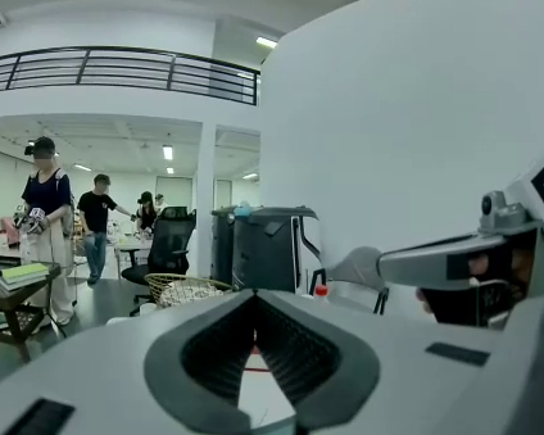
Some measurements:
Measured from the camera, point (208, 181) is 270 cm away.
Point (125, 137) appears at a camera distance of 298 cm.
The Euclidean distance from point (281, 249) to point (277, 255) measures 5 cm.
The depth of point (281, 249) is 142 cm.
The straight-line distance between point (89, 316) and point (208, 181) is 221 cm.
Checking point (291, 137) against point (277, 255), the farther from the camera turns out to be point (291, 137).
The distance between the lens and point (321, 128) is 179 cm.
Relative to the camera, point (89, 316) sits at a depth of 129 cm.
